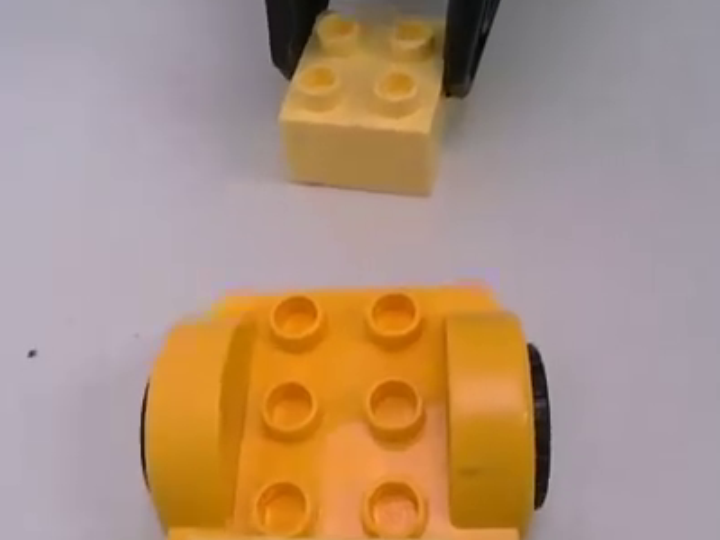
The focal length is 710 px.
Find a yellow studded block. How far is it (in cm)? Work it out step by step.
Pixel: (363, 105)
Edge pixels: (354, 187), (370, 20)
Span in the image = √((370 - 354)² + (187 - 20)²) = 168 px
Physical span ≈ 3.7 cm
Depth = focal length × physical span / span in the image = 710 × 3.7 / 168 = 15.6 cm
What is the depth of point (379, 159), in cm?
15.0
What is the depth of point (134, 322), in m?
0.149
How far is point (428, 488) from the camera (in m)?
0.102
